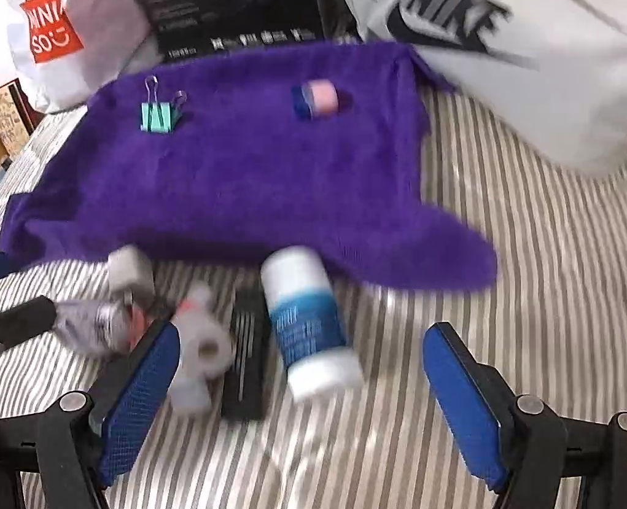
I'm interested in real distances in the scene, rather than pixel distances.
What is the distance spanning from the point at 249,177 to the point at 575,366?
0.838ft

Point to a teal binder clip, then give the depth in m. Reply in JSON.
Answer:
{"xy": [158, 115], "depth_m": 0.327}

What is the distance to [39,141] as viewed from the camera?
1.338 feet

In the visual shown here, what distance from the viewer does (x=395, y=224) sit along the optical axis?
193 mm

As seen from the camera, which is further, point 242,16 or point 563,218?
point 242,16

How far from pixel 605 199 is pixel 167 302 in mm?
318

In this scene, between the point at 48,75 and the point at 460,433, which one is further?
the point at 48,75

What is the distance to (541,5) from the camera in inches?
6.49

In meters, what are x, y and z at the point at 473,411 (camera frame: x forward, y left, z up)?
(0.079, -0.038, -0.038)

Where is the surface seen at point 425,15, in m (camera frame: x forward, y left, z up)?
(0.242, -0.089, 0.184)

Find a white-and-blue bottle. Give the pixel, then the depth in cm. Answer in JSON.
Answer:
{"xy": [307, 323], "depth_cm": 18.0}

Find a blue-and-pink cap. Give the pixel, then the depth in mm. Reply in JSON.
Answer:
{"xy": [317, 101], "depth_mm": 288}

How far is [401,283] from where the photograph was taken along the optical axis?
206mm

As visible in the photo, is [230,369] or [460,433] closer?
[460,433]

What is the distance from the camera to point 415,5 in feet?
0.800

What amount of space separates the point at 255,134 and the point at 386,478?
0.878 ft

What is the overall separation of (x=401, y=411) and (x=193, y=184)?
22.3 cm

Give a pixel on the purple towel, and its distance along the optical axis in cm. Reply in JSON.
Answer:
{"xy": [244, 170], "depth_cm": 28.3}

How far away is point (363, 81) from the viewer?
0.304 m

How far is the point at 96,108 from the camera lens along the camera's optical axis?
343 mm

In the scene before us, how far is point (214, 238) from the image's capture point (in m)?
0.214
